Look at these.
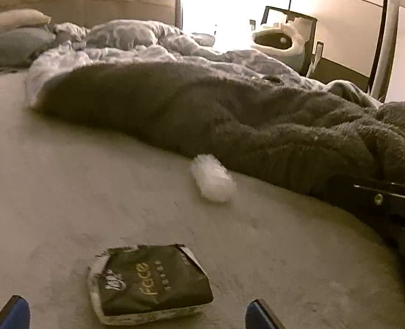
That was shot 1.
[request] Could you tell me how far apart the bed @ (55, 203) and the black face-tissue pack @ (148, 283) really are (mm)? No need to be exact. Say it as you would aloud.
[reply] One hundred thirty-nine millimetres
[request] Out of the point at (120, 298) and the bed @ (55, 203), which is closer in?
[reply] The point at (120, 298)
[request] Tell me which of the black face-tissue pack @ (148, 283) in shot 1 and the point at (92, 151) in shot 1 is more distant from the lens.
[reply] The point at (92, 151) in shot 1
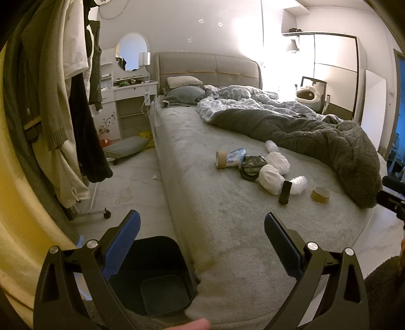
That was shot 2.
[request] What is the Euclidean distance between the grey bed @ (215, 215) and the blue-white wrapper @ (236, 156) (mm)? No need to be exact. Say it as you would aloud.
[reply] One hundred sixty-seven millimetres
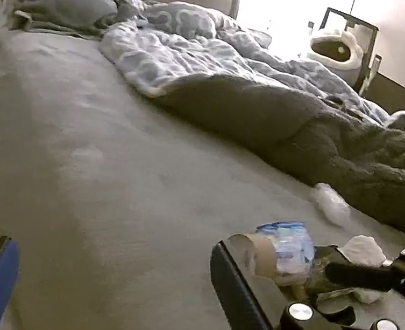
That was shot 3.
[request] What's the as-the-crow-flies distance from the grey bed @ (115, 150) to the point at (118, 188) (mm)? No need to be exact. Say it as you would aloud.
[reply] Seventy-nine millimetres
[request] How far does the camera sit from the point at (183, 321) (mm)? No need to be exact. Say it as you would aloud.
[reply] Two hundred thirty-three millimetres
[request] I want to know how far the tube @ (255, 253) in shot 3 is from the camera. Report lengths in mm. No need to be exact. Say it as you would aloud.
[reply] Two hundred fifty-four millimetres
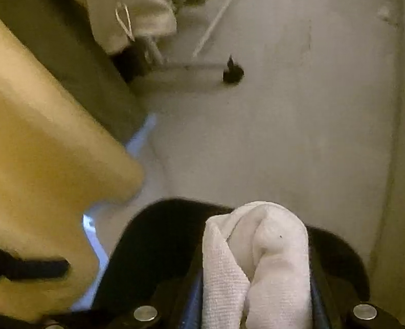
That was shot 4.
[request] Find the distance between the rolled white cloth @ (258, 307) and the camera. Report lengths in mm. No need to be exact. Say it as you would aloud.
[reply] Eighty-five millimetres
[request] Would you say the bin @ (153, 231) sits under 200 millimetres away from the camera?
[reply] No
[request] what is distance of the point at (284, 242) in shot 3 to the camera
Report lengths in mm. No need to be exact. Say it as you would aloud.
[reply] Two hundred ninety-two millimetres
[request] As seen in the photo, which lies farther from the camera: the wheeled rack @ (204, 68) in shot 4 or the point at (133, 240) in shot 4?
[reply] The wheeled rack @ (204, 68) in shot 4
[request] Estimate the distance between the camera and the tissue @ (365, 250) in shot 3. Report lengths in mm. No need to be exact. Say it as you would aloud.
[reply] Three hundred thirteen millimetres
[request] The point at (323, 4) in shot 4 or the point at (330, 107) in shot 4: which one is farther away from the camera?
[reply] The point at (323, 4) in shot 4
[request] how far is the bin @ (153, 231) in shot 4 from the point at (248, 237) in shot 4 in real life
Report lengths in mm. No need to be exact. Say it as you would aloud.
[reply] One hundred ninety-six millimetres
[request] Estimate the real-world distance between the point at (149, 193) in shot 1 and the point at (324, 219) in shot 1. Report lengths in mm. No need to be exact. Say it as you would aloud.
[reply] Two hundred three millimetres
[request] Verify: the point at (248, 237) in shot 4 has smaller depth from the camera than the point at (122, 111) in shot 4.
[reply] Yes
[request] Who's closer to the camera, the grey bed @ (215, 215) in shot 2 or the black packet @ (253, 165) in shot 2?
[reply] The grey bed
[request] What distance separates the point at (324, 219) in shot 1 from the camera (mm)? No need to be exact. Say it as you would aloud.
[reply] Three hundred three millimetres
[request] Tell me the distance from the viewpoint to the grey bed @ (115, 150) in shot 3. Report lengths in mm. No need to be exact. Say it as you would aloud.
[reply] Four hundred eight millimetres
